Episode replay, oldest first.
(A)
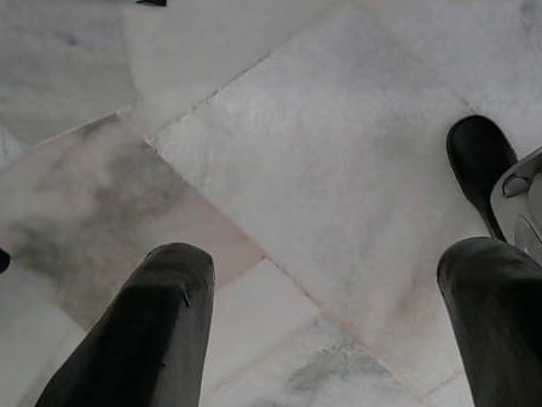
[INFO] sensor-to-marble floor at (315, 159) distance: 62.9 cm
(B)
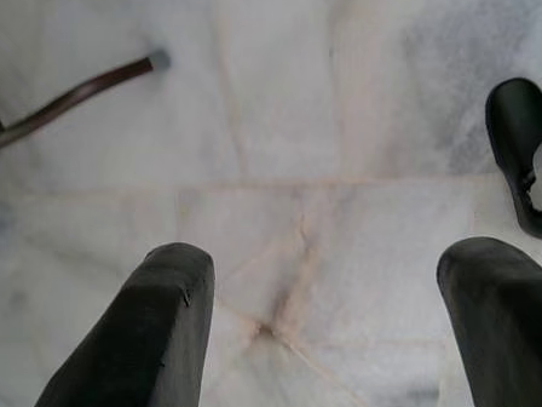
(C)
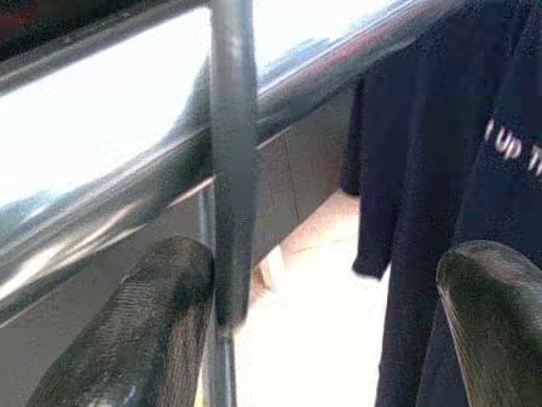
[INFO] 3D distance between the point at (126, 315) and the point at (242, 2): 4.8 cm
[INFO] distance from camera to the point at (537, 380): 6.0 cm
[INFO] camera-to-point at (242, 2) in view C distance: 7.3 cm
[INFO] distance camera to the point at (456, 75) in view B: 58.8 cm
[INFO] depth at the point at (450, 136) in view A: 58.7 cm
